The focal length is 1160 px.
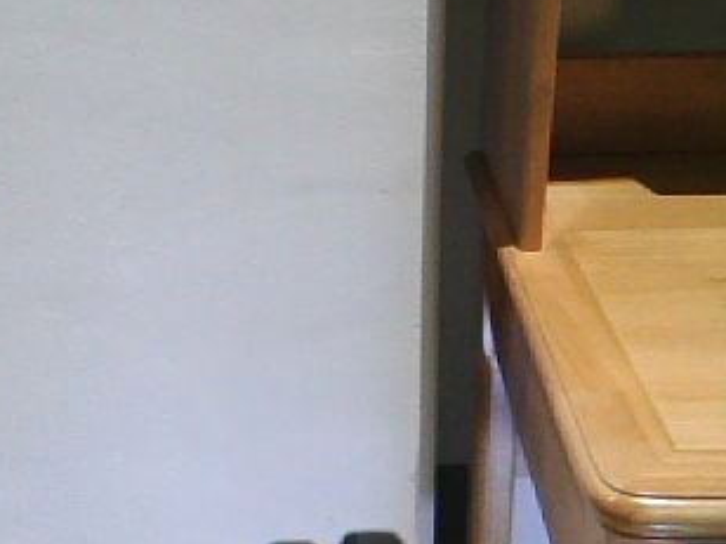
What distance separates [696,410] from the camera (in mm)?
586

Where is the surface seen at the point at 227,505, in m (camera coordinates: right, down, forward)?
(-0.101, 0.175, 0.862)

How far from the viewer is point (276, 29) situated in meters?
0.73

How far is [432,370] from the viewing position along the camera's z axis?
82.7 cm

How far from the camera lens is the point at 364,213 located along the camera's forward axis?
773 mm

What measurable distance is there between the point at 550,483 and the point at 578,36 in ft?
1.55

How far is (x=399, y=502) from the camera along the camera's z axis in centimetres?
86.5

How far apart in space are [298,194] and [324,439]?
18.9cm

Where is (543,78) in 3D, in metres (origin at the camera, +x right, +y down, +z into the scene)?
(0.112, -0.120, 0.738)

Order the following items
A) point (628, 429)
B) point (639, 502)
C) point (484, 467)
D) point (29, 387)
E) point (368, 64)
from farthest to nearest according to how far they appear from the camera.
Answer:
point (484, 467) > point (29, 387) > point (368, 64) > point (628, 429) > point (639, 502)

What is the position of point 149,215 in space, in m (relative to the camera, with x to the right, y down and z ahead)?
(-0.141, -0.037, 0.772)

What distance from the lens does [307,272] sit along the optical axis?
2.591 ft

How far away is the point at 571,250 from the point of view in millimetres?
789

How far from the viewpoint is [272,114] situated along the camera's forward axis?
74.6 cm

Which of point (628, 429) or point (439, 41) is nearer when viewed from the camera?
point (628, 429)

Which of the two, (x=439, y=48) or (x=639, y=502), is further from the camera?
(x=439, y=48)

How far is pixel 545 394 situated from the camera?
62.4cm

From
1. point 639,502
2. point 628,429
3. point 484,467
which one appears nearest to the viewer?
point 639,502

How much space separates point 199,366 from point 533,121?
0.28 m

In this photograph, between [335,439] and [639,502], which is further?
[335,439]

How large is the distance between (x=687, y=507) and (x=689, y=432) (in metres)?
0.06

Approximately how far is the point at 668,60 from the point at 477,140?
16.6 centimetres

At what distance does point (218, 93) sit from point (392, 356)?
22.0cm
